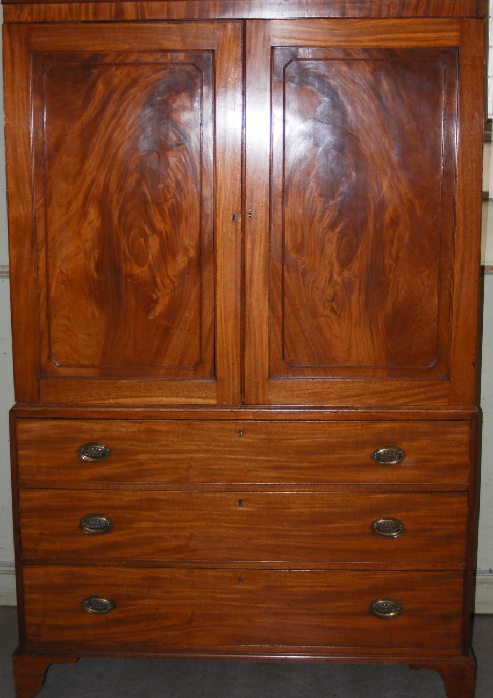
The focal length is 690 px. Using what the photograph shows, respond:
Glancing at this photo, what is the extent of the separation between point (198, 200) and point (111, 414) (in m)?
0.69

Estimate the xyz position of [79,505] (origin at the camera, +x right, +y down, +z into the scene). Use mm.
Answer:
(-512, 479, 2109)

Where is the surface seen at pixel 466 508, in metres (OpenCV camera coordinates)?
(0.66, 0.48, 2.07)

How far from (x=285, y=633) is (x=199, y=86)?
65.1 inches

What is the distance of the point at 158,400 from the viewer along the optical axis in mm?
2087

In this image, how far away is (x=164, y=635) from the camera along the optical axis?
2.14 meters

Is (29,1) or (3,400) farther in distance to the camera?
(3,400)

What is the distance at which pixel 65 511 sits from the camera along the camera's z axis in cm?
211

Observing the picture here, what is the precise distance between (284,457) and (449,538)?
56cm

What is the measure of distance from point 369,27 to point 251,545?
5.07 feet

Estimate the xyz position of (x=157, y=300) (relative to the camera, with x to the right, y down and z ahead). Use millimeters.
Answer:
(-265, -144, 2050)

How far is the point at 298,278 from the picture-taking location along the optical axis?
2.02 metres

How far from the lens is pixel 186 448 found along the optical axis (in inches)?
81.8

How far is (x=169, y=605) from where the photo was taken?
213 cm

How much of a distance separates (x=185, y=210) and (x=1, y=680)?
167 centimetres

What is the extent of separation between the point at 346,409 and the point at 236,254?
22.2 inches

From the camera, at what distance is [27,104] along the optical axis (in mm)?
1994

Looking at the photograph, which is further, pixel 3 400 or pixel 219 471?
pixel 3 400

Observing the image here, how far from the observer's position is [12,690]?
7.39ft

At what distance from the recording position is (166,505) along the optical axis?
6.87 ft

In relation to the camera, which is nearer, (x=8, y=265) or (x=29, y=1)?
(x=29, y=1)
